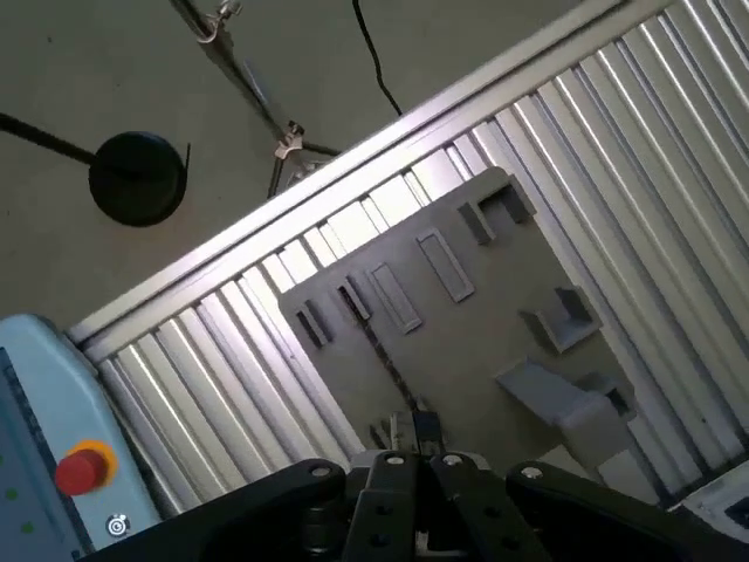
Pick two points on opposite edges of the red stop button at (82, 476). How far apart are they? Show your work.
True size ≈ 2.9 cm
Edge pixels: (71, 453), (90, 491)
Size in pixels = sqrt((90 - 71)^2 + (491 - 453)^2) = 42 px
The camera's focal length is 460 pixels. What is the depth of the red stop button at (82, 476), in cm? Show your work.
Depth = focal length * true size / size in pixels = 460 * 2.9 / 42 = 31.8 cm
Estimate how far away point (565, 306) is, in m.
0.358
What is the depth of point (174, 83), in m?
1.152
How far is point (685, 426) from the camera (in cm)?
37.0
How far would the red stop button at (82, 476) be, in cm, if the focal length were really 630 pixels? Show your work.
Depth = focal length * true size / size in pixels = 630 * 2.9 / 42 = 43.5 cm
